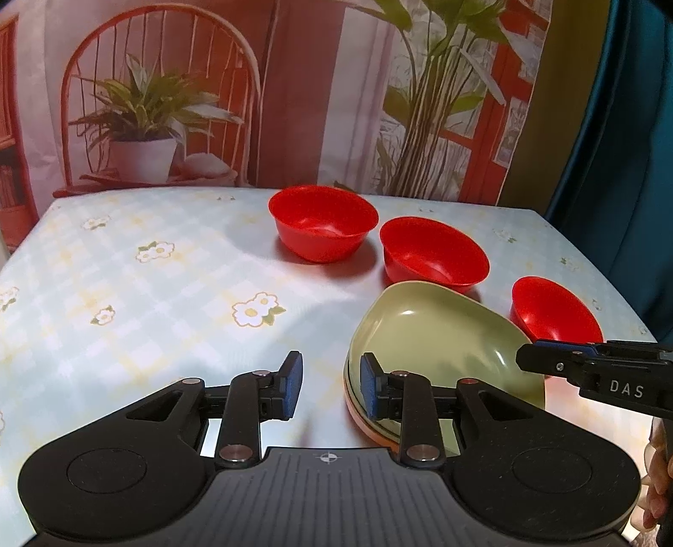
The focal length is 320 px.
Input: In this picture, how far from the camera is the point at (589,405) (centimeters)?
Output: Around 22.5 centimeters.
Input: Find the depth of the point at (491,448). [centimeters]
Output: Around 5.6 centimeters.
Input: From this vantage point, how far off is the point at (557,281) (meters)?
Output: Around 0.392 meters.
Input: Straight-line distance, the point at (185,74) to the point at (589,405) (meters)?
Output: Around 0.706 meters.
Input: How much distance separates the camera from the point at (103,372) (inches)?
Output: Around 7.5 inches.
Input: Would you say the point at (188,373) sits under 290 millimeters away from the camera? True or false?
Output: True.
